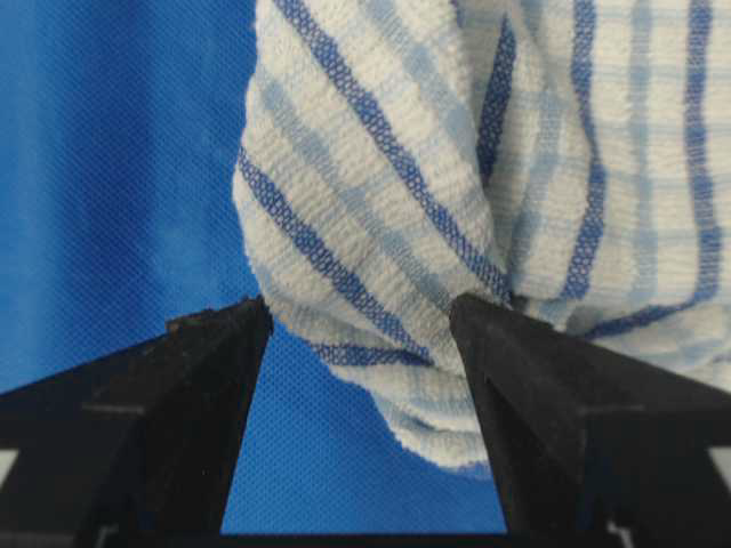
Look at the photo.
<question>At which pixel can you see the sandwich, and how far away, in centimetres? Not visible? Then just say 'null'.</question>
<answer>null</answer>
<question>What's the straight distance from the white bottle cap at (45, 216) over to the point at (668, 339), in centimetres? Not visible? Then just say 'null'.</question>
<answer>null</answer>
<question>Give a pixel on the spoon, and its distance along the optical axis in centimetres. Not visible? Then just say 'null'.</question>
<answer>null</answer>
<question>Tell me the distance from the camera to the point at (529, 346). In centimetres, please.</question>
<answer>The depth is 11.6 centimetres.</answer>
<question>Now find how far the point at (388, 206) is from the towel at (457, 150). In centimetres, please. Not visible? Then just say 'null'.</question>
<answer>My estimate is 1.7 centimetres.</answer>
